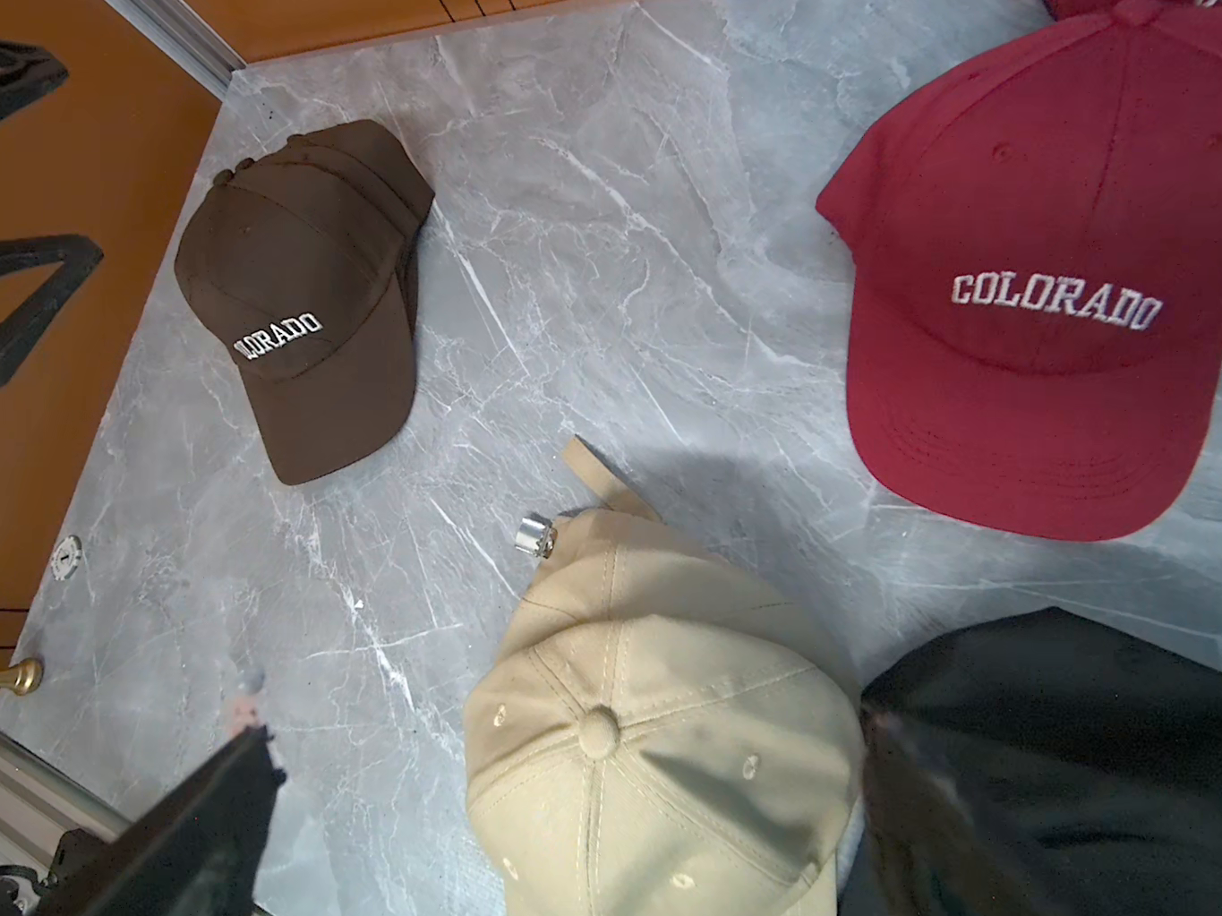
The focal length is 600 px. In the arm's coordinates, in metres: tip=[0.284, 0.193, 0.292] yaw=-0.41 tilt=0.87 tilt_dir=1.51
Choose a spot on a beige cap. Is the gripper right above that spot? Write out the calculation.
Beige cap: pixel (662, 713)
Where the gripper would land: (727, 696)
Gap right in the picture ≈ -0.023 m
Gap up in the picture ≈ -0.005 m
Picture right, in the arm's axes = (cos(yaw), sin(yaw)) = (cos(-0.41), sin(-0.41)) = (0.917, -0.399)
Picture up, in the arm's axes = (-sin(yaw), cos(yaw)) = (0.399, 0.917)
Move = gap right × picture right + gap up × picture up = -0.023 × (0.917, -0.399) + (-0.005) × (0.399, 0.917) = (-0.023, 0.005) m
Goal = tip + move = (0.284, 0.193) + (-0.023, 0.005) = (0.261, 0.198) m
Distance to move = √((-0.023)² + 0.005²) = 0.024 m
Lined up (within 0.02 m)? 0.024 ≥ 0.02, so no
